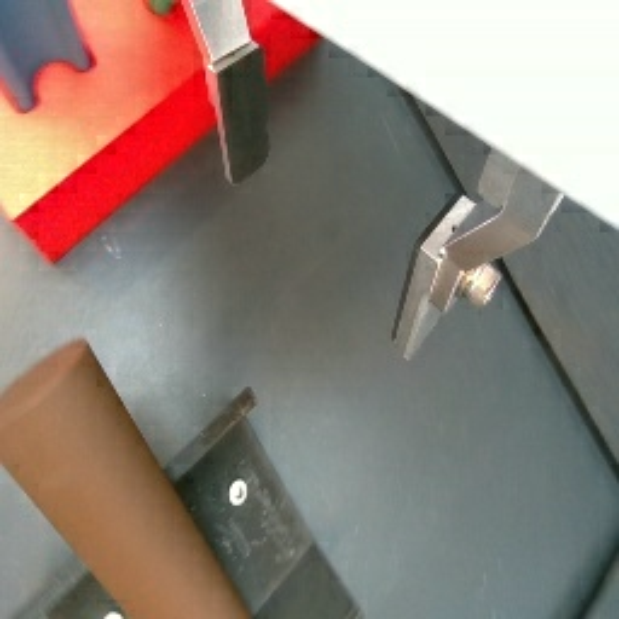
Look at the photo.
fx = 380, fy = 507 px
<question>From the camera's point of view, which is nearer: point (441, 243) or point (27, 501)? Use a full sentence.</question>
<answer>Between point (27, 501) and point (441, 243), the nearer to the camera turns out to be point (441, 243).</answer>
<question>From point (303, 583), how far is point (97, 351)? [mm] Use a full sentence.</question>
<answer>The Euclidean distance from point (303, 583) to point (97, 351) measures 152 millimeters.</answer>
<question>Identify whichever of point (97, 351) and point (373, 395) lies farther from the camera. Use a full sentence.</question>
<answer>Of point (97, 351) and point (373, 395), the one farther from the camera is point (373, 395).</answer>
<question>please estimate depth for point (257, 172)
[mm] Use a full sentence.</question>
<answer>Point (257, 172) is at a depth of 259 millimeters.</answer>
<question>I'm wondering how far point (373, 395) is from point (257, 172). [mm] Use a full sentence.</question>
<answer>Between point (257, 172) and point (373, 395), the distance is 138 millimeters.</answer>
<question>How far does point (303, 583) lie from the point of view of this shot? [mm] Use a full sentence.</question>
<answer>Relative to the camera, point (303, 583) sits at a depth of 206 millimeters.</answer>
<question>Point (441, 243) to point (25, 274), how far? [mm] Use a full sentence.</question>
<answer>Point (25, 274) lies at a distance from point (441, 243) of about 225 millimeters.</answer>
<question>What's the range from the camera to point (25, 274)? [mm] Use a full sentence.</question>
<answer>The camera depth at point (25, 274) is 213 millimeters.</answer>
